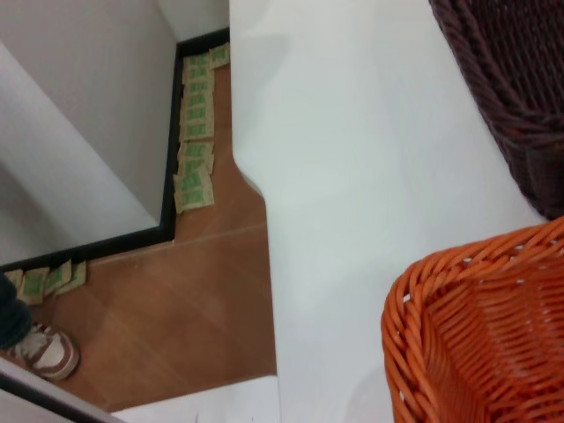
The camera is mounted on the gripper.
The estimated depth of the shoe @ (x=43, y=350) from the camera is 114 cm.
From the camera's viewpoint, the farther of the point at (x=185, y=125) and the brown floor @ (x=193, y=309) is the point at (x=185, y=125).
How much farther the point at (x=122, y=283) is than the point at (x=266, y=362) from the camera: 23 cm.
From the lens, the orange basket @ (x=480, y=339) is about 26 cm away.
